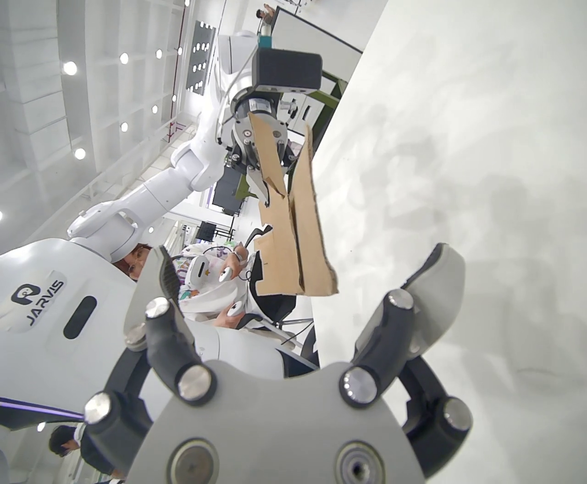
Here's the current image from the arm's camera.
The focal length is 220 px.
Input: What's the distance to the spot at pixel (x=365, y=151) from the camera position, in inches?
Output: 16.0 inches
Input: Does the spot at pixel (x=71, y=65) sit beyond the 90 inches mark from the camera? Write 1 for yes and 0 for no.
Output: 1
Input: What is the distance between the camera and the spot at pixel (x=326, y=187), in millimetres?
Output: 541 millimetres
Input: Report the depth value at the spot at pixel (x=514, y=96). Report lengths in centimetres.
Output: 18.0 centimetres
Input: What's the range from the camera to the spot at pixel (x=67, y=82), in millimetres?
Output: 3488 millimetres
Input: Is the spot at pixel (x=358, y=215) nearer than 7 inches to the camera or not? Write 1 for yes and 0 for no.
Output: 0
